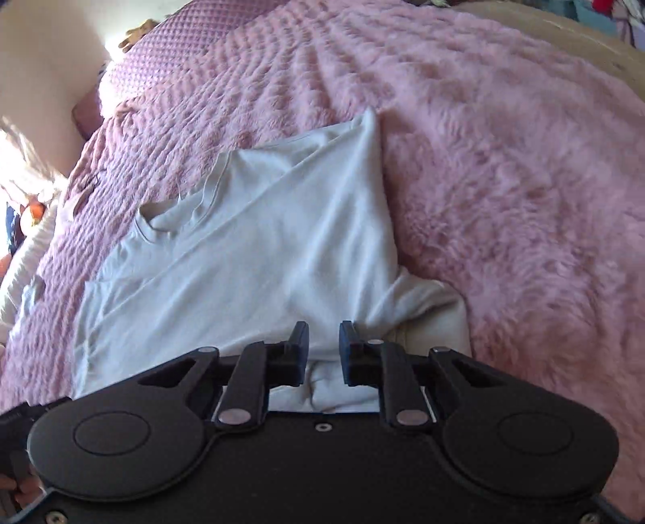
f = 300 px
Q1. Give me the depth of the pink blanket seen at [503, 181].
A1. 15.1 cm

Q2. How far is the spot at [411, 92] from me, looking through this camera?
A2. 25.3 cm

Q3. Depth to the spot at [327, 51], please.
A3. 52.1 cm

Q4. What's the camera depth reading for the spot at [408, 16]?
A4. 51.4 cm

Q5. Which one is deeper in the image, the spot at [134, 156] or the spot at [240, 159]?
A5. the spot at [134, 156]

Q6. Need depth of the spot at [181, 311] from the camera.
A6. 23.7 cm

